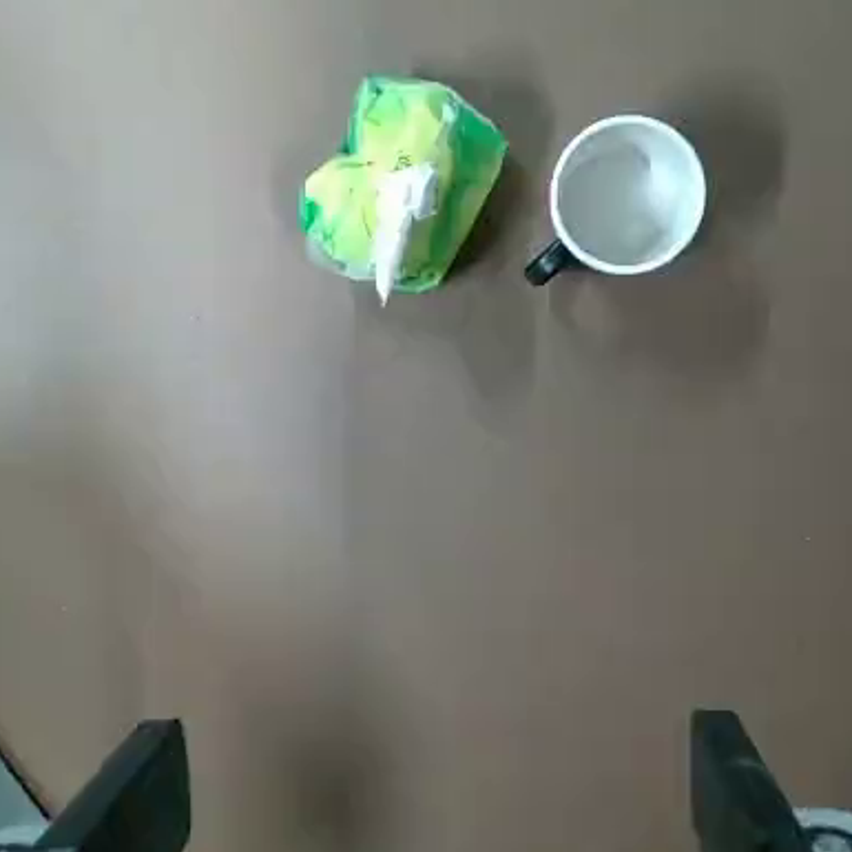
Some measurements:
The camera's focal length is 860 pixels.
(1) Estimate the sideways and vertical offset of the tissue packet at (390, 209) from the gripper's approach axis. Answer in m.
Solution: You'd move 0.057 metres left and 0.141 metres up.
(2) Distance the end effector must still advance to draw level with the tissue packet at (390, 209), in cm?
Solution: 38.9 centimetres or so.
